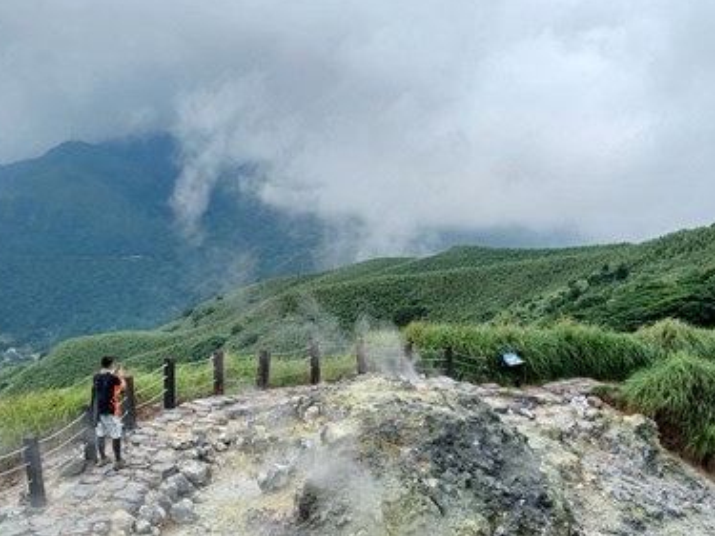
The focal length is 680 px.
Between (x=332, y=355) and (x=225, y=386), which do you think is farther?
(x=332, y=355)

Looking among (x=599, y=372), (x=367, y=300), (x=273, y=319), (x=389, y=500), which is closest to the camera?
(x=389, y=500)

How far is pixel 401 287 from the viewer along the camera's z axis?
3066 inches

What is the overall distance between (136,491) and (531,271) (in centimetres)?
6943

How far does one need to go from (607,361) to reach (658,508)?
7041mm

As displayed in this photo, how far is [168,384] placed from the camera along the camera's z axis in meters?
11.3

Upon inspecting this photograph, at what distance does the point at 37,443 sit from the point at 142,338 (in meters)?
73.6

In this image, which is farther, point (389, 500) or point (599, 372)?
point (599, 372)

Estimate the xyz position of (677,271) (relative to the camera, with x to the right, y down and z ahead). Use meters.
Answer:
(22.16, 0.35, 48.08)

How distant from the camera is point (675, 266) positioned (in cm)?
5365

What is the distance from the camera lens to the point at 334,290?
78.8 m

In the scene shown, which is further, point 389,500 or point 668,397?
point 668,397

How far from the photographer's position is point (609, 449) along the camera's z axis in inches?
445

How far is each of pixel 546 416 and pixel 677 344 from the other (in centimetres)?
710

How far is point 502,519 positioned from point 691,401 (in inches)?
279

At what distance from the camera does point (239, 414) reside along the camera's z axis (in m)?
10.9

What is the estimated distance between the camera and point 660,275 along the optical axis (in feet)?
164

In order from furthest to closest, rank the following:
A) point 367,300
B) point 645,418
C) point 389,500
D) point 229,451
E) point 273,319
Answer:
1. point 367,300
2. point 273,319
3. point 645,418
4. point 229,451
5. point 389,500

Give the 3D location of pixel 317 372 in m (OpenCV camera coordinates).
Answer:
(-0.83, 2.16, 13.77)

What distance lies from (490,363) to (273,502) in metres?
9.37

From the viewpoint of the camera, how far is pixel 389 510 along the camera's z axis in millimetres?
6890

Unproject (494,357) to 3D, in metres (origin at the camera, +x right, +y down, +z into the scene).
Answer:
(3.21, 2.13, 16.01)

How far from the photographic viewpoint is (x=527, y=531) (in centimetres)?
733
